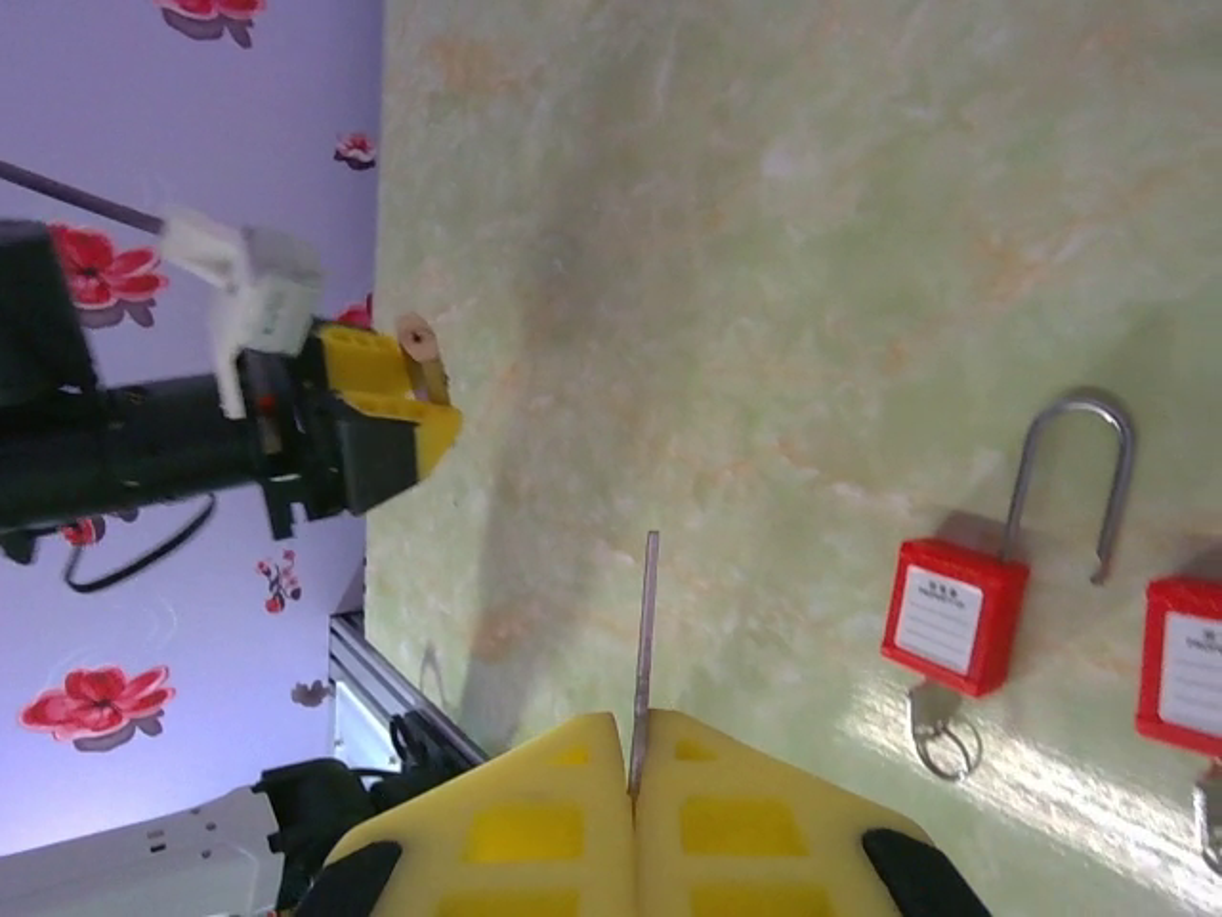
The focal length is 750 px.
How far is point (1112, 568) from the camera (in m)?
0.232
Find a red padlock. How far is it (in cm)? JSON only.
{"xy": [1180, 654], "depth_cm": 20.3}
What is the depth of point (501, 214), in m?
0.517
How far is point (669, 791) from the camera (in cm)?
7.1
